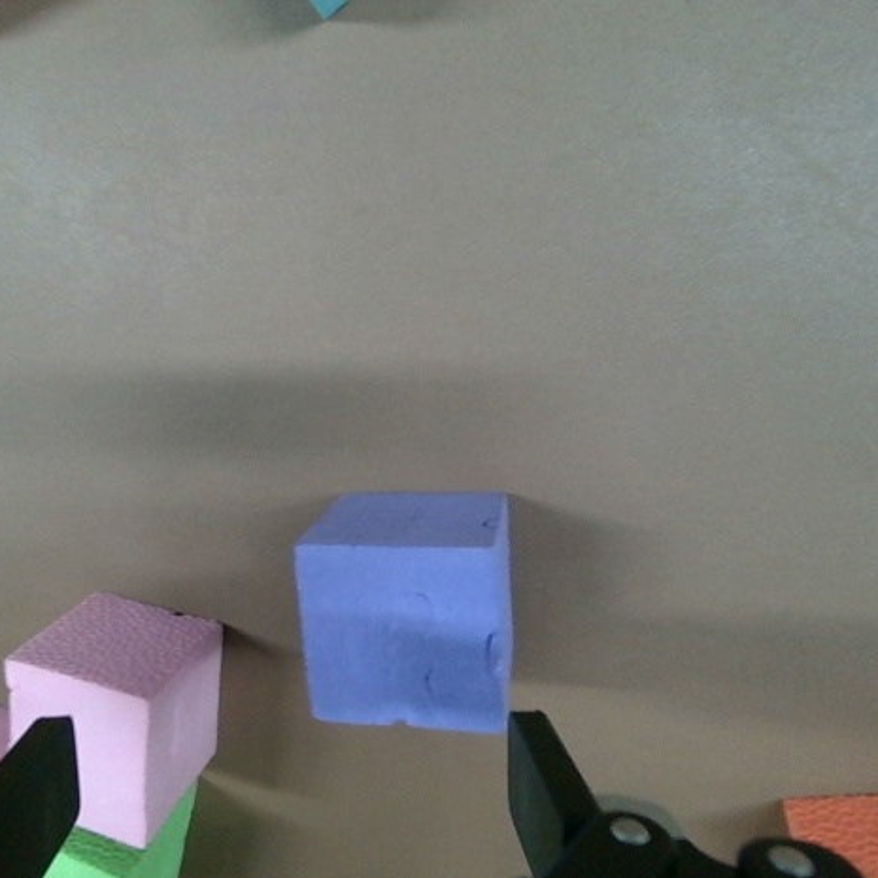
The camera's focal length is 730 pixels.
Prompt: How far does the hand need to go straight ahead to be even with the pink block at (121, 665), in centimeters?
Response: 9.5 centimeters

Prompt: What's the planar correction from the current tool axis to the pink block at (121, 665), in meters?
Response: 0.067 meters to the left, then 0.026 meters down

